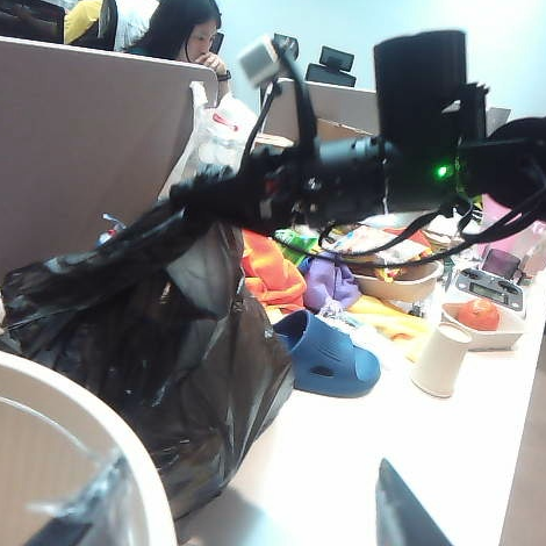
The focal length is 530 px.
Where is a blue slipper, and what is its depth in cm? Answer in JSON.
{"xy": [327, 360], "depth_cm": 73.8}
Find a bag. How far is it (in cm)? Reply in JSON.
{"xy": [152, 337], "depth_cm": 42.2}
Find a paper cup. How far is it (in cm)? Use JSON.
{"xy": [439, 360], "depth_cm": 80.5}
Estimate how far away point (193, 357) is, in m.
0.429
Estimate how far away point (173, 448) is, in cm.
42.7
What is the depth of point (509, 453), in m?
0.738
